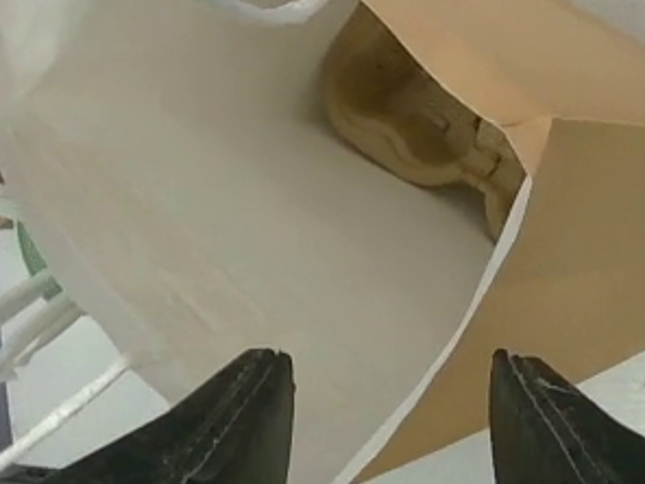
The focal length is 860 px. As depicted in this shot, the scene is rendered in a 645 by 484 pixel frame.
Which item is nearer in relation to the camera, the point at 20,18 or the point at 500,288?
the point at 500,288

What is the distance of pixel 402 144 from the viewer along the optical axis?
0.418 m

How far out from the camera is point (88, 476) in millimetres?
89

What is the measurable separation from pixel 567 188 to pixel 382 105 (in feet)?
0.818

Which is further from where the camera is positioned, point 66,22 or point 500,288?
point 66,22

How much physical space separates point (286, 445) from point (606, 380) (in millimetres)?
318

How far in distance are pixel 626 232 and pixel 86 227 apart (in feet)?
0.574

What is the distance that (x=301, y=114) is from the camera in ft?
1.362

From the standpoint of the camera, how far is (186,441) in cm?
9.9

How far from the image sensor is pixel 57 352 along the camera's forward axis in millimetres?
757

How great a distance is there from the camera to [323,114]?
16.84 inches

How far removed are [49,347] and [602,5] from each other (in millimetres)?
553

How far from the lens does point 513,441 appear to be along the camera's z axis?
12.3cm

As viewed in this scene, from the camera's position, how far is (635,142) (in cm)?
20.8

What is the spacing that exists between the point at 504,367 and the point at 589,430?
0.110ft

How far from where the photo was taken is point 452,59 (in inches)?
6.98

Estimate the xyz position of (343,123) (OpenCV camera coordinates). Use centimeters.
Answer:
(1.1, -5.9, 42.5)

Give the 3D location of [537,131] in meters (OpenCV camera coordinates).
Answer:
(0.043, -0.022, 0.170)

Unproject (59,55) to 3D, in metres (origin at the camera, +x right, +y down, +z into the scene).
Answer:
(-0.096, -0.069, 0.323)

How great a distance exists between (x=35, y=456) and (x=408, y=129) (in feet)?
1.744
